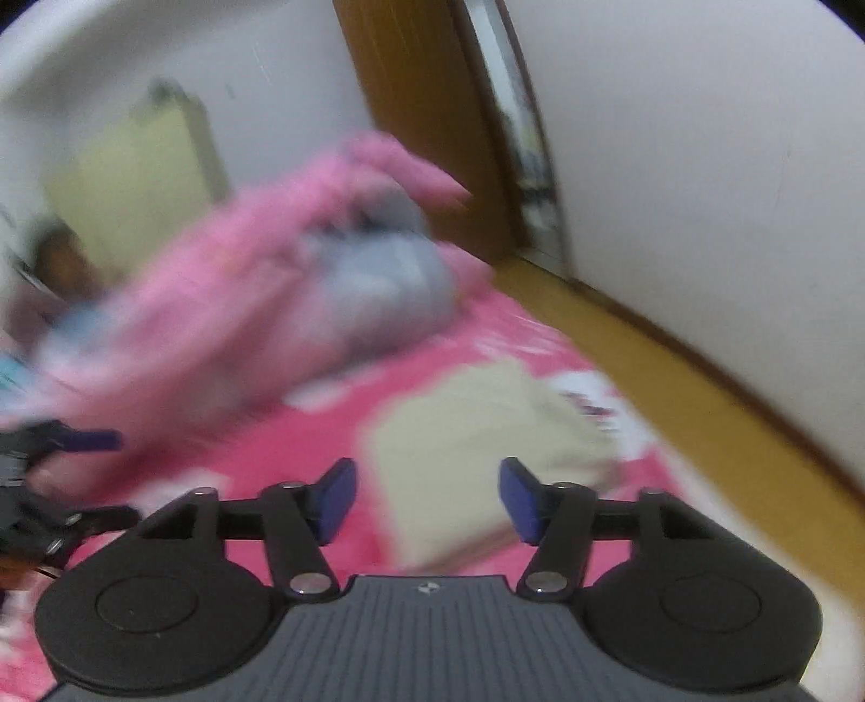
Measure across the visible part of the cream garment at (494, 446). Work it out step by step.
True size ~ 22.6 cm
Endpoints: (387, 503), (573, 406)
Apparent size = sqrt((573 - 387)**2 + (503 - 406)**2) = 210 px
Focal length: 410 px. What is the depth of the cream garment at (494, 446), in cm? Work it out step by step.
Distance = focal length * true size / apparent size = 410 * 22.6 / 210 = 44.1 cm
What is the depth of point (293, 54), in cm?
180.0
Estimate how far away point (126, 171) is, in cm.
157.6
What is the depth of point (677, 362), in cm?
123.6
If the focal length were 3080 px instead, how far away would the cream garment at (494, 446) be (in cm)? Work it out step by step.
Distance = focal length * true size / apparent size = 3080 * 22.6 / 210 = 331.5 cm
